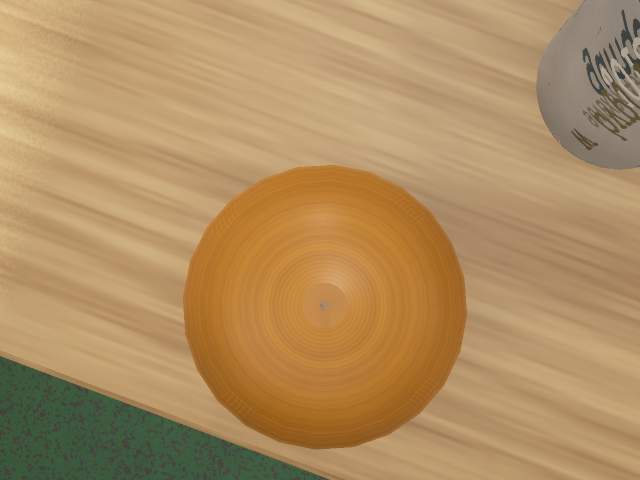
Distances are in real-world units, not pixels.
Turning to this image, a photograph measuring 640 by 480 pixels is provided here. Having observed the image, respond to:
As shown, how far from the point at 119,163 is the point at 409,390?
128 mm

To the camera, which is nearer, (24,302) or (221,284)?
(221,284)

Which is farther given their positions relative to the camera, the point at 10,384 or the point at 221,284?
the point at 10,384

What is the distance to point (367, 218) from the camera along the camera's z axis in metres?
0.281

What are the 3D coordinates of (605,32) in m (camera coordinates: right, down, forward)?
(0.069, -0.050, 0.262)

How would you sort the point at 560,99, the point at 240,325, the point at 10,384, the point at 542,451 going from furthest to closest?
the point at 10,384
the point at 542,451
the point at 560,99
the point at 240,325

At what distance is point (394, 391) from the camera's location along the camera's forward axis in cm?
28.1

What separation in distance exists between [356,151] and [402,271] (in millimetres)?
81

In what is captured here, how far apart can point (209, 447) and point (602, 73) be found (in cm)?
99.2

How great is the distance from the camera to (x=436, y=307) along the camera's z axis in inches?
11.14

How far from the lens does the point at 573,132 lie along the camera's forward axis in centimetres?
32.5

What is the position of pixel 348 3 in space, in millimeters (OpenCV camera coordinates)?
(9, -77, 353)

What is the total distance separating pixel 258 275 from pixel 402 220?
4.1 centimetres

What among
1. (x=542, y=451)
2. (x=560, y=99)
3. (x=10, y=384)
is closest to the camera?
(x=560, y=99)

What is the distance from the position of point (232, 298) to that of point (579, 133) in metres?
0.118

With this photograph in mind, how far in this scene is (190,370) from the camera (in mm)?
346

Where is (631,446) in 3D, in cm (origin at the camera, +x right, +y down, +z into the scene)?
(9.9, 6.6, 34.3)

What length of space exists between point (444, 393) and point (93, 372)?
113mm

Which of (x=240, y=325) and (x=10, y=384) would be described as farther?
(x=10, y=384)

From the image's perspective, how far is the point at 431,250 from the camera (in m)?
0.286

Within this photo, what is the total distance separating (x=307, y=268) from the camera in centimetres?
27.4

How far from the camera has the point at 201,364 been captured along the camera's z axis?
293mm

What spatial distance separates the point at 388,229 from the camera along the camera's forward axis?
281 mm
